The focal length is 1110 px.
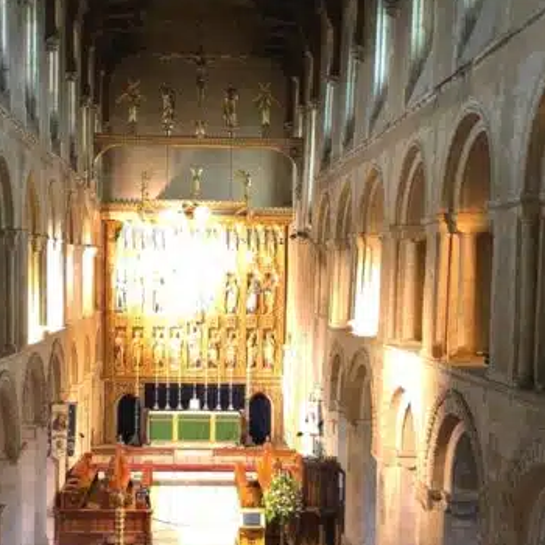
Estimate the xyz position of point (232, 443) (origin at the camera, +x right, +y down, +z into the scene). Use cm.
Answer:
(-132, 565, 3658)

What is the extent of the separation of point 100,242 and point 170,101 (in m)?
5.32

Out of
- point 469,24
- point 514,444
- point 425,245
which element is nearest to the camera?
point 514,444

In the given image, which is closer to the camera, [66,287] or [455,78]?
[455,78]

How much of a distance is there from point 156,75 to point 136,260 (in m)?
6.65

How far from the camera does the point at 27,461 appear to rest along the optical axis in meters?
21.9

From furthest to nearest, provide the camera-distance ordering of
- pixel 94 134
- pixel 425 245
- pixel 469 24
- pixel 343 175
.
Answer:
1. pixel 94 134
2. pixel 343 175
3. pixel 425 245
4. pixel 469 24

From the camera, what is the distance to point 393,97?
2091 centimetres

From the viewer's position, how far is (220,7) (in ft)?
127

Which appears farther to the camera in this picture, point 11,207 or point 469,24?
point 11,207

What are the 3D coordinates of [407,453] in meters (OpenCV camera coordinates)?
(2.39, 3.22, 19.68)

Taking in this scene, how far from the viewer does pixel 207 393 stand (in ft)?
126

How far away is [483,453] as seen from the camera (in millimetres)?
14422

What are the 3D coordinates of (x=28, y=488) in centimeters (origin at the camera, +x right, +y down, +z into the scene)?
(-492, 436, 2211)

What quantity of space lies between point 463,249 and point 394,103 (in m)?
4.99

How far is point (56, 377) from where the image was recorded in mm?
25712

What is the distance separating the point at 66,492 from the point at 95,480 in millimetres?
1663

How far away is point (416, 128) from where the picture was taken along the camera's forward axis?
61.1 feet

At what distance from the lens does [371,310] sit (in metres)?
23.1

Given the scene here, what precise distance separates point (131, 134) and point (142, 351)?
728 cm

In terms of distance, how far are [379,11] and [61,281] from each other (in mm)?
9879

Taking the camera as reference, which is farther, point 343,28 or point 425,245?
point 343,28

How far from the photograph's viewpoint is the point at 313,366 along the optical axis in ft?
102
